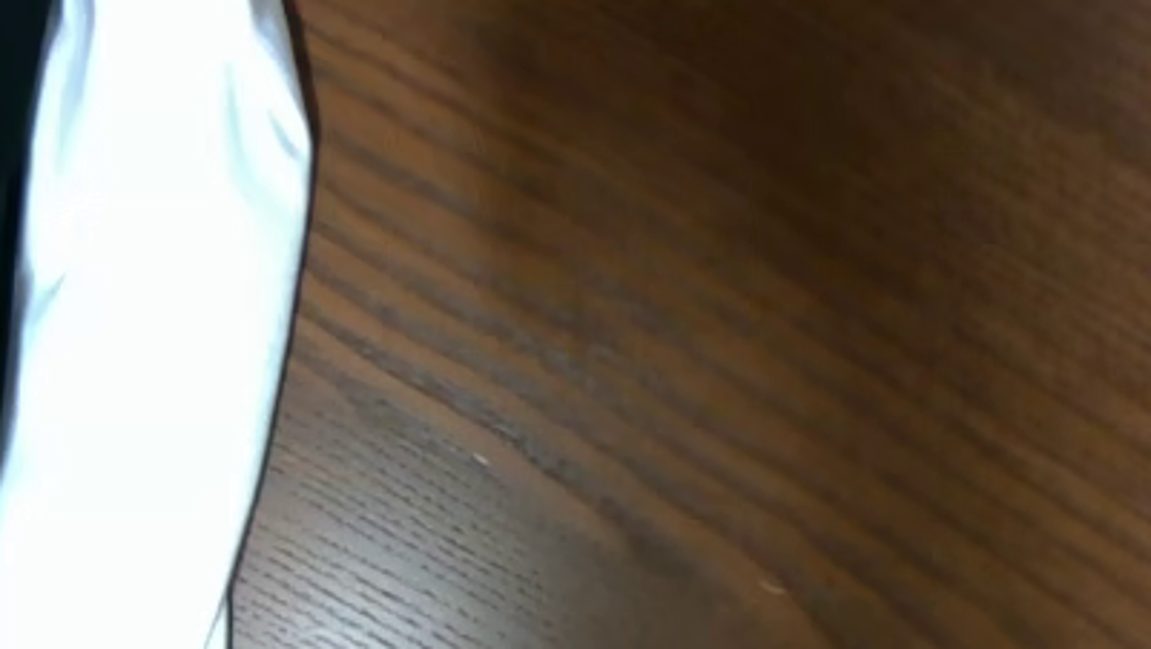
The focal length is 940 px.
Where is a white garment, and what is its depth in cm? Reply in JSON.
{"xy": [167, 202], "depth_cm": 21.1}
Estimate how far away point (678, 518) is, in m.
0.232
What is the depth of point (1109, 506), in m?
0.234
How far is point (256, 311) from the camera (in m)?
0.217
